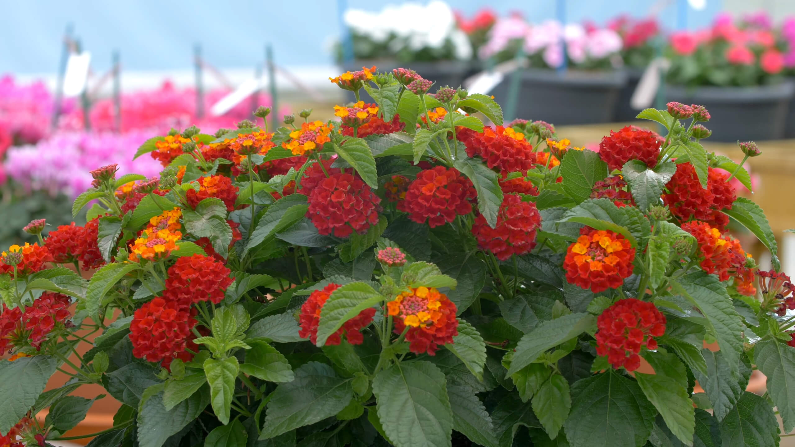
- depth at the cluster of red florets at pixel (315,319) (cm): 51.2
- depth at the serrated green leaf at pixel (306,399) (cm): 53.6
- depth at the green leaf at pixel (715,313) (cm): 51.0
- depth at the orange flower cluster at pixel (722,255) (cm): 54.0
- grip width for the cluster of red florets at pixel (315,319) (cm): 3.2
